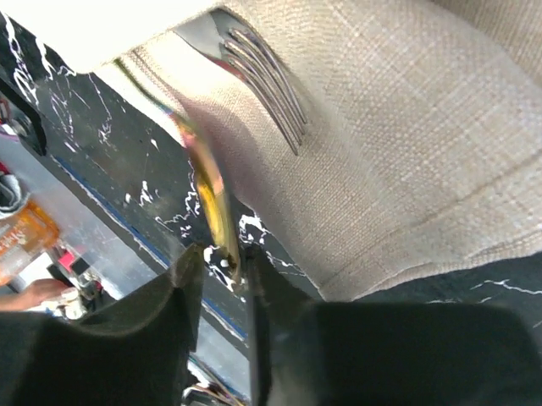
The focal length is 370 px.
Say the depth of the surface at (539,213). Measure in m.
Approximately 0.068 m.
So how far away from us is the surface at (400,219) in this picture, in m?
Approximately 0.090 m.
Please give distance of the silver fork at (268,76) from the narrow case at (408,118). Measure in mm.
It's about 39 mm.
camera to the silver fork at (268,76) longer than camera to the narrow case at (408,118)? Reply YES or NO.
YES
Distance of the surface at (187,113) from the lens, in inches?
4.9 in from the camera.
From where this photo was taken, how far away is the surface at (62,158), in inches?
The depth is 13.7 in.
